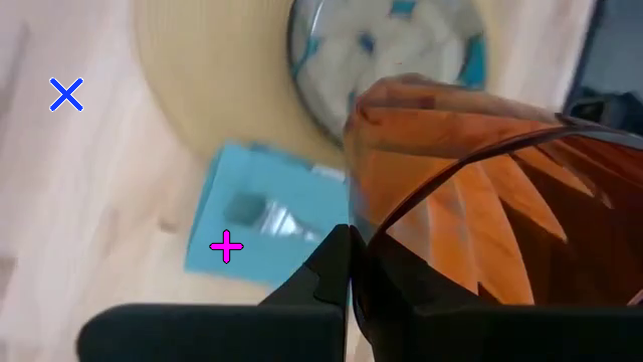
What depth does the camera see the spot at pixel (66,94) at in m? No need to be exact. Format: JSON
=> {"result_m": 0.25}
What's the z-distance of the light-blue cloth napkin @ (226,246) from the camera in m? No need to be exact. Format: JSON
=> {"result_m": 0.28}
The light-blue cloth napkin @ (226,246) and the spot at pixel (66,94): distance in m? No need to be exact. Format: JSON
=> {"result_m": 0.18}
